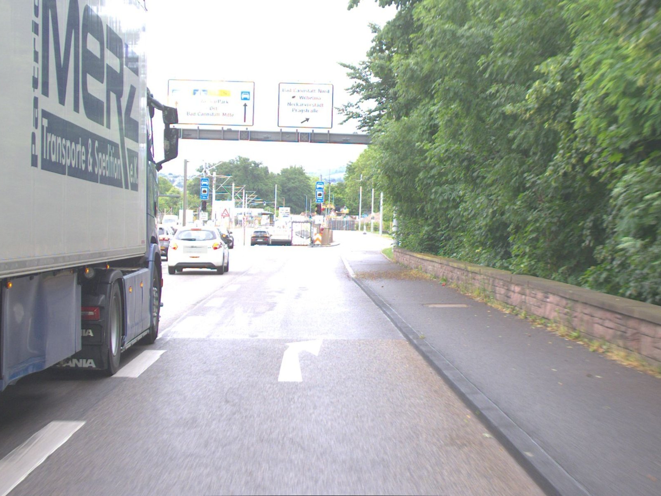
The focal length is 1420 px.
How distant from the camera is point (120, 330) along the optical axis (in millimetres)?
13738

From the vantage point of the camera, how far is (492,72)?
2603 centimetres

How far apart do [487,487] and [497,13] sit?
17.1 metres

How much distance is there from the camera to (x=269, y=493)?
8.08 meters

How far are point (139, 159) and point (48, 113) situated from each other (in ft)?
15.7

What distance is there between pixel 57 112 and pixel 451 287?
71.9 ft

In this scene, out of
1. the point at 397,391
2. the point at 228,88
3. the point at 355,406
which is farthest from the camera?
the point at 228,88

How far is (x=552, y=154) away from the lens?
2475cm

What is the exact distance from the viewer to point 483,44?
1002 inches

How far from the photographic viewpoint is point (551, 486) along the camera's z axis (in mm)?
8172

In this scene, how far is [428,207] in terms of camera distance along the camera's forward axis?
46.5 metres

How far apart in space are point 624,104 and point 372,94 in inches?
1445

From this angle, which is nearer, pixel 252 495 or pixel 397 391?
pixel 252 495

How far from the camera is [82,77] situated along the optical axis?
36.3 feet

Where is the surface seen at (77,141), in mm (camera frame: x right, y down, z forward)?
(-1964, -820, 10977)

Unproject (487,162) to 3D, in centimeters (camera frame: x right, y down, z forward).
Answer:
(347, -187, 3127)

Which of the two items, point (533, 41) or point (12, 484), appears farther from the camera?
point (533, 41)

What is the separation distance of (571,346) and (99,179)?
711cm

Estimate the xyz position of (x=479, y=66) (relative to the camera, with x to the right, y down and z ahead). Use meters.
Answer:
(2.72, -3.30, 25.98)

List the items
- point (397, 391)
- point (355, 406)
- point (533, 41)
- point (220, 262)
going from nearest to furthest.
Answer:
1. point (355, 406)
2. point (397, 391)
3. point (533, 41)
4. point (220, 262)

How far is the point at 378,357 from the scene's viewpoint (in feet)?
54.0

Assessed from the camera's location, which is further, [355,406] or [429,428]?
[355,406]

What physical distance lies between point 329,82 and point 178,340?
163 feet
